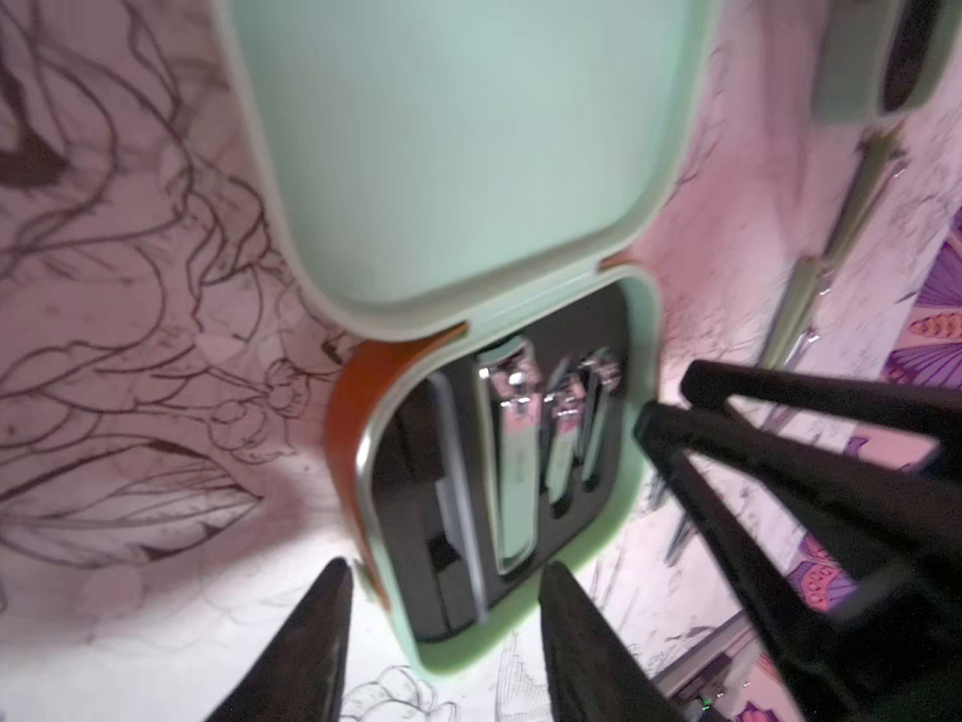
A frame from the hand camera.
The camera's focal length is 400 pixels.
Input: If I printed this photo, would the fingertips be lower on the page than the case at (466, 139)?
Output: Yes.
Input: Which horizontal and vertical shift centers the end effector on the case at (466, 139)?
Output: Lining the jaws up with the case at (466, 139) requires a translation of 0.3 cm right and 8.8 cm up.
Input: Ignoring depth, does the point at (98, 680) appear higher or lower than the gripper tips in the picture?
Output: The point at (98, 680) is lower in the picture.
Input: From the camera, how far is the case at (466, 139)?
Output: The case at (466, 139) is at a depth of 7.3 cm.
